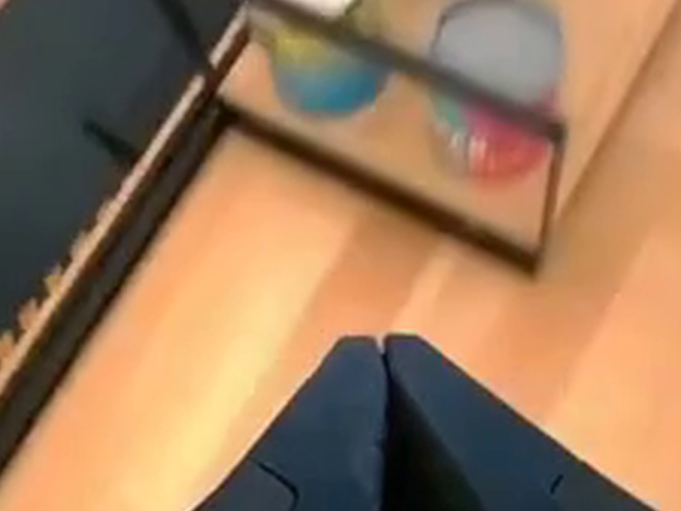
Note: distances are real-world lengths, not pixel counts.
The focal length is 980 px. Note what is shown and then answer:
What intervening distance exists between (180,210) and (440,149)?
0.533 feet

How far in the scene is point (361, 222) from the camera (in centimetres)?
55.8

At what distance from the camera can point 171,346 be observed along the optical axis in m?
0.55

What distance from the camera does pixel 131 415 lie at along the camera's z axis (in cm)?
53.7

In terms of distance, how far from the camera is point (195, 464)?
525mm

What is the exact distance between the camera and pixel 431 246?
1.798 ft

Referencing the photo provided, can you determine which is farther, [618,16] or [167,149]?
[167,149]

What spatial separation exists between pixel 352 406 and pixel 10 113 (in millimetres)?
1635

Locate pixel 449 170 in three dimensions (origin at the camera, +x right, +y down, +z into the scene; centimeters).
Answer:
(5.6, -4.5, 51.7)

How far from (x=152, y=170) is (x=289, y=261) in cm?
9.8

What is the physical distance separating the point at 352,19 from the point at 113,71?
4.028 ft

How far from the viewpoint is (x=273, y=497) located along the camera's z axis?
6.8 cm

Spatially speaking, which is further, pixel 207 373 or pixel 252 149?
pixel 252 149

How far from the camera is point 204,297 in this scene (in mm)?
554

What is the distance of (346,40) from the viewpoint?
396 millimetres

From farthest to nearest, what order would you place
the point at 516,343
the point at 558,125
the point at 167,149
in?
the point at 167,149 → the point at 516,343 → the point at 558,125

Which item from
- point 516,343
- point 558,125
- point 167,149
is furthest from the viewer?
point 167,149

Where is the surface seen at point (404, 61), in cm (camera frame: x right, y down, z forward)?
(2.4, -7.7, 38.7)

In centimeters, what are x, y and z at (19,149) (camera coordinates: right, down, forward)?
(-53.0, -17.5, 157.6)

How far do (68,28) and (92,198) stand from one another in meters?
0.33

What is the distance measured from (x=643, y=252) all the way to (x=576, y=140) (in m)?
0.07

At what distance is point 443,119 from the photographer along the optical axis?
46.9 cm
